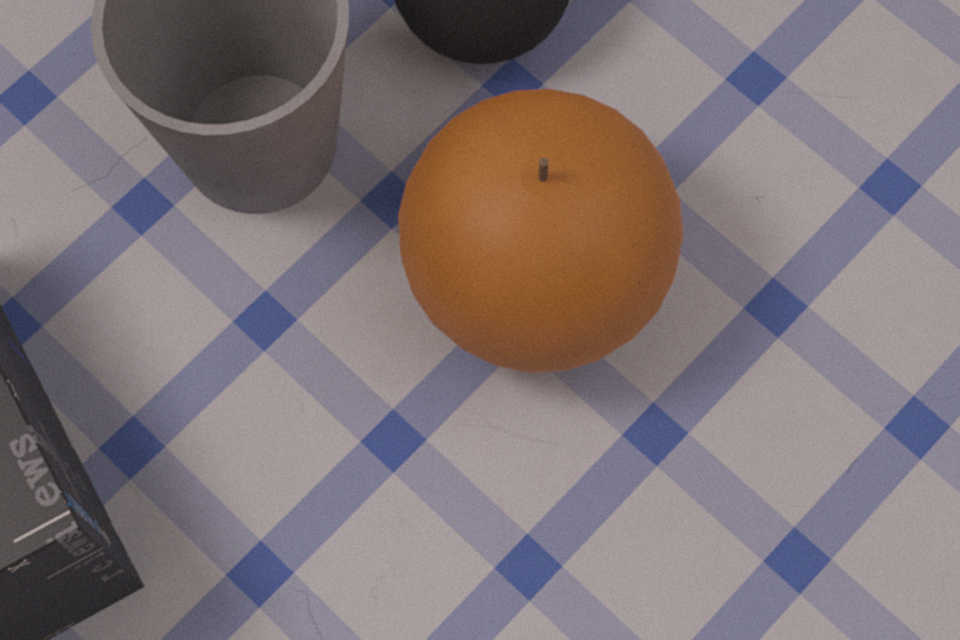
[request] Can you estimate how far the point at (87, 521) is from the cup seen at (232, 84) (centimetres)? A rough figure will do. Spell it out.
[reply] Sixteen centimetres.
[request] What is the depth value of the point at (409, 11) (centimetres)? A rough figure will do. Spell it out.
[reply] Fifty-one centimetres.
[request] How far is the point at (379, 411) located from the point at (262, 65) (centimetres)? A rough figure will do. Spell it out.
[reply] Twelve centimetres.
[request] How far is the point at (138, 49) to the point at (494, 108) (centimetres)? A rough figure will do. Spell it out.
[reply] Eleven centimetres.
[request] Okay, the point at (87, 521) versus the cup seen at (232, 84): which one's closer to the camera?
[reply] The point at (87, 521).
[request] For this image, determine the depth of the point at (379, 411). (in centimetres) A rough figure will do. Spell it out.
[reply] Fifty-one centimetres.
